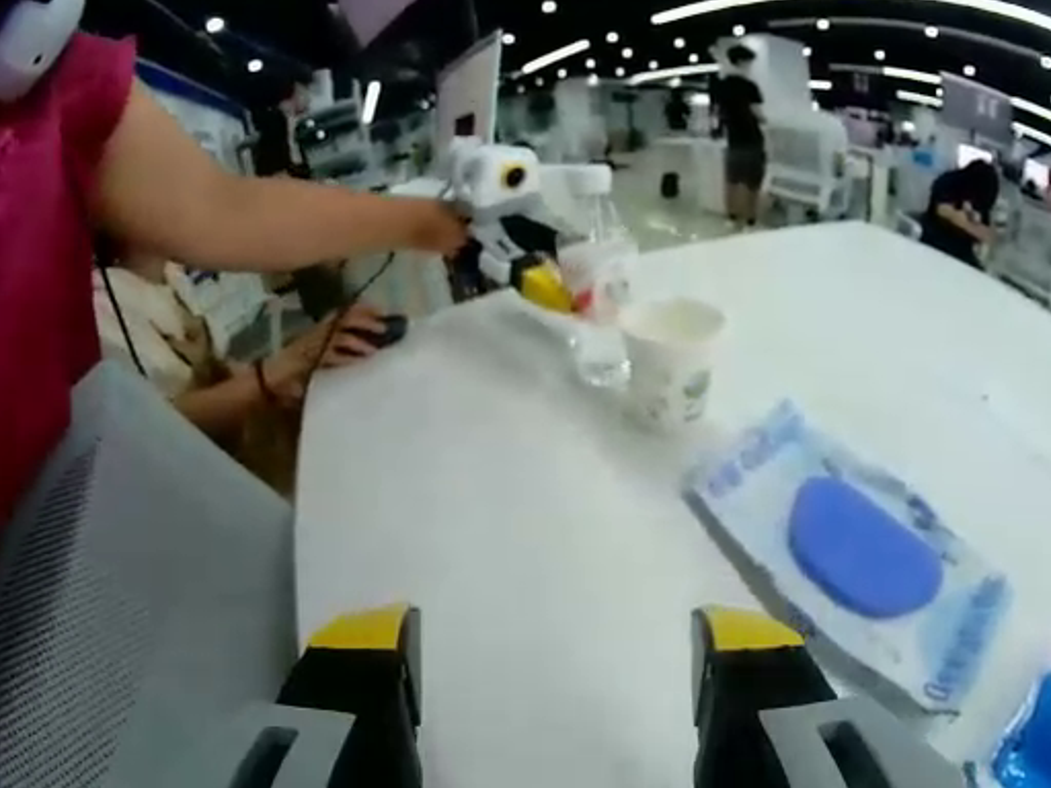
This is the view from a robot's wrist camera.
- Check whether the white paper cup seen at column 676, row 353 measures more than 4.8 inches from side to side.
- nope
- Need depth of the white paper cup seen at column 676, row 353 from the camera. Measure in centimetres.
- 25.4 centimetres
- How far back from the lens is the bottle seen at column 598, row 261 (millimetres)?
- 300 millimetres
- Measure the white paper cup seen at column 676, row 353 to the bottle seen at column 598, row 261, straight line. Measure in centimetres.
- 9.7 centimetres
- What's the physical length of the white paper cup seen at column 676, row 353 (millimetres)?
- 91 millimetres
